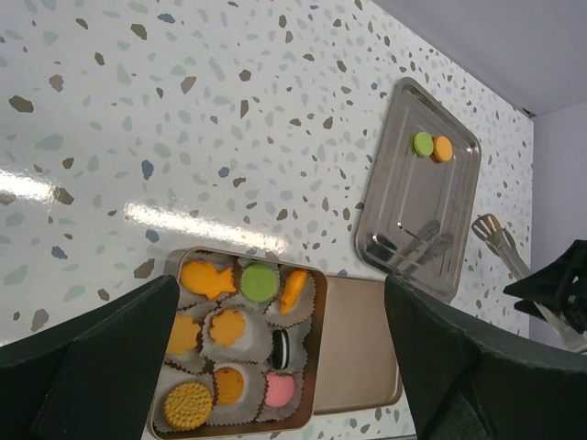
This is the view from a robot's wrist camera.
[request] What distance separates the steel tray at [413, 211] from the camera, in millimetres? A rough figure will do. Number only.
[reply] 618
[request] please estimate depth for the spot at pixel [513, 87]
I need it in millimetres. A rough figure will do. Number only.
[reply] 818
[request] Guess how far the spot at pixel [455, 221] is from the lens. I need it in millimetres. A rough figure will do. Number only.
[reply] 679
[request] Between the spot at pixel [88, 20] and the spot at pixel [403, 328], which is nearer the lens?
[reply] spot at pixel [403, 328]
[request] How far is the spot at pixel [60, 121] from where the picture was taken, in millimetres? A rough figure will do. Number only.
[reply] 349
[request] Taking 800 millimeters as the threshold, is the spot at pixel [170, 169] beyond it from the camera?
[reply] No
